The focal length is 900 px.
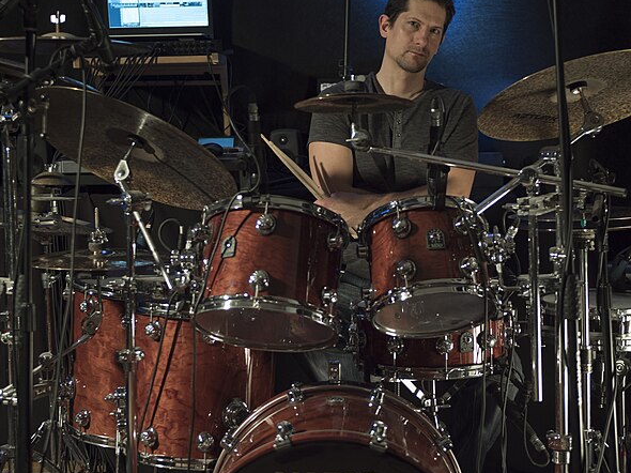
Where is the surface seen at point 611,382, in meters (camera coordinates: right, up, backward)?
(0.98, -0.48, -2.96)

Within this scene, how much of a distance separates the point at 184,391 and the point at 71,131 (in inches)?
35.2

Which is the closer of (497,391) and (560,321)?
(560,321)

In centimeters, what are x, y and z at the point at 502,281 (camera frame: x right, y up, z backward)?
(54, -13, -260)

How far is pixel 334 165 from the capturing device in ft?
11.1

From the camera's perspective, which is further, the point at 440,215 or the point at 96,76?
the point at 96,76

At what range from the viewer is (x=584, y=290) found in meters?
2.55

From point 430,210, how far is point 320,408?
0.63 metres

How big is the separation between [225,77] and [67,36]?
143cm

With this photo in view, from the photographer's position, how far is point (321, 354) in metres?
3.36

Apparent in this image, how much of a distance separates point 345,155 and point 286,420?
4.50 ft

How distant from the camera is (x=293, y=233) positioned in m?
2.44

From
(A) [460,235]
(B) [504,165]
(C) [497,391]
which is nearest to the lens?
(A) [460,235]

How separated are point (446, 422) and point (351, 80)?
1.50 metres

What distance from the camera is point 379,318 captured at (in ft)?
8.53

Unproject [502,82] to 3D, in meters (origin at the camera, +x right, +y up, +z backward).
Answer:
(0.90, 0.74, -4.35)

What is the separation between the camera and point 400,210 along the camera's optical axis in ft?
8.26

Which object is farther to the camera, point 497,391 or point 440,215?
point 497,391

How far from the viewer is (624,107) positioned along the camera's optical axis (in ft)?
8.85

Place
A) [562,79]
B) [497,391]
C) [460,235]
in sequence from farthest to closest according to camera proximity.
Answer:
[497,391], [460,235], [562,79]

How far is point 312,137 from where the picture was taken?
3.48 meters

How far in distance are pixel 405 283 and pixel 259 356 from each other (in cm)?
69

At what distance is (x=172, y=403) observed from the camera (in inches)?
114
